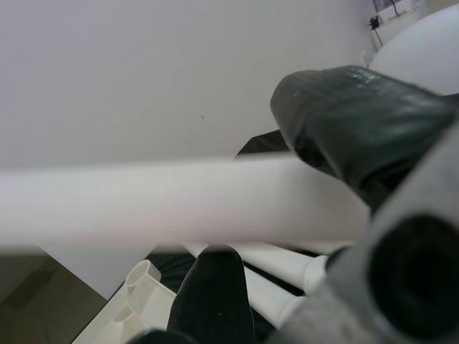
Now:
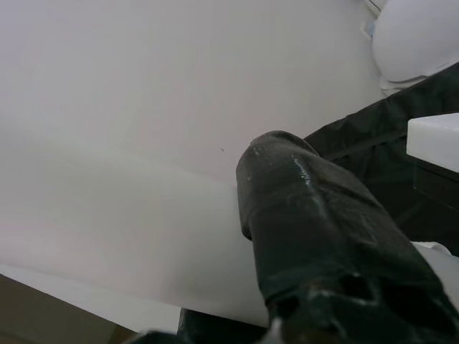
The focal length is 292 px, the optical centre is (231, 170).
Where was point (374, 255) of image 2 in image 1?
on the gripper
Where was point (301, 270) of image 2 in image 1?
on the gripper
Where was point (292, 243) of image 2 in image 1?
on the gripper
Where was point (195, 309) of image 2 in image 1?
on the gripper
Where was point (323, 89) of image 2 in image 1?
hidden
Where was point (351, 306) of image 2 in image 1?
on the gripper
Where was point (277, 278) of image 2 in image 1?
on the gripper
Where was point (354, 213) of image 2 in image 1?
on the gripper
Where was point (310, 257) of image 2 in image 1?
on the gripper
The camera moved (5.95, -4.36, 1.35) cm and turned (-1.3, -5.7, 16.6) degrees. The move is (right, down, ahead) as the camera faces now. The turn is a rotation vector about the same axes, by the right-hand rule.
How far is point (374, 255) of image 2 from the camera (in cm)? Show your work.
Match in image 1: it moves with the camera, so can't triangulate
Estimated depth ≈ 6.5 cm
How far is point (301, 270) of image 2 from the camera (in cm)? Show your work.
Match in image 1: it moves with the camera, so can't triangulate
Estimated depth ≈ 6.5 cm
